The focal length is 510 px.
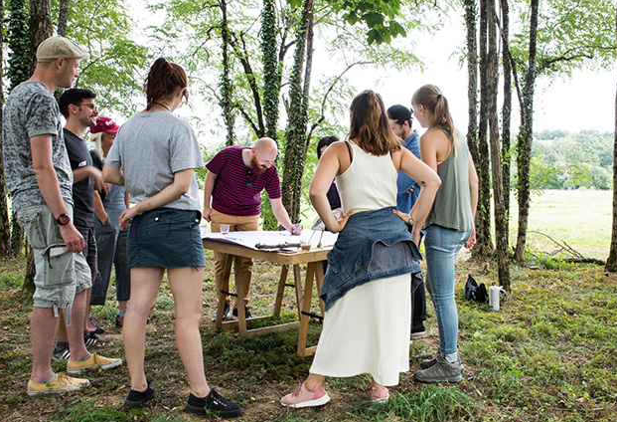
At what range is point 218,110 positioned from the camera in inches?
592

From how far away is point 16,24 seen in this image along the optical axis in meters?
6.51

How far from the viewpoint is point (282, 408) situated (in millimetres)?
2970

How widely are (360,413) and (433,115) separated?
6.31 feet

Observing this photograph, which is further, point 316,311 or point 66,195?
point 316,311

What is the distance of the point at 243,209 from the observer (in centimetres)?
479

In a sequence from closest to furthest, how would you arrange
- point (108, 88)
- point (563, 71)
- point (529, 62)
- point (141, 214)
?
point (141, 214)
point (529, 62)
point (563, 71)
point (108, 88)

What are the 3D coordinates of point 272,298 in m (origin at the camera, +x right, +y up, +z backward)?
(-0.42, -1.02, -5.98)

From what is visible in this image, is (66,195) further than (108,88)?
No

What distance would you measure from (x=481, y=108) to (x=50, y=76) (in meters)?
5.37

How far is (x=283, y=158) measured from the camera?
11.9m

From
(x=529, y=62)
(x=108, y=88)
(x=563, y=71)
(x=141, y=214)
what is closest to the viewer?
(x=141, y=214)

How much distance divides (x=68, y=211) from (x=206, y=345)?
5.46 ft

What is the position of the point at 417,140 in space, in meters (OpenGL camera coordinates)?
(0.90, 0.57, -4.11)

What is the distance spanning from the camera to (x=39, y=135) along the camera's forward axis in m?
2.79

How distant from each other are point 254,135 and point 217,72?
219 cm

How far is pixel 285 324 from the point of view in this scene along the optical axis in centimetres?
457

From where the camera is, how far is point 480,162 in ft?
24.5

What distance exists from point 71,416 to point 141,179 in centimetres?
128

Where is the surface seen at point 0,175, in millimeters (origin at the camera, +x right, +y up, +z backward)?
(-5491, 631, -9142)

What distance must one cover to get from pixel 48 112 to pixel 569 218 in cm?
2493

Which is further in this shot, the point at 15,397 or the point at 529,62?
the point at 529,62

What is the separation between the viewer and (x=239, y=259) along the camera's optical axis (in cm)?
441
